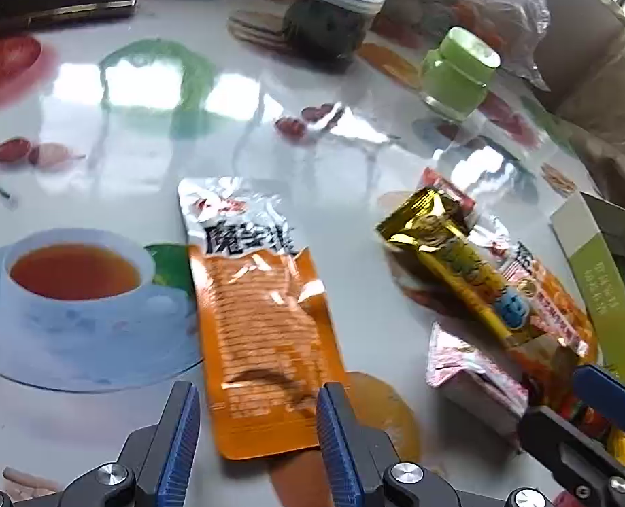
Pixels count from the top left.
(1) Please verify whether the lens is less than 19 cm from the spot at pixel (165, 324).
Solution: Yes.
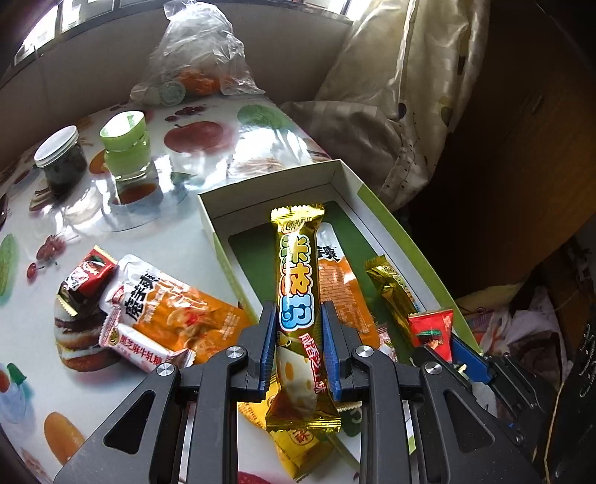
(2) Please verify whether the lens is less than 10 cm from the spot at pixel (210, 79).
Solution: No.
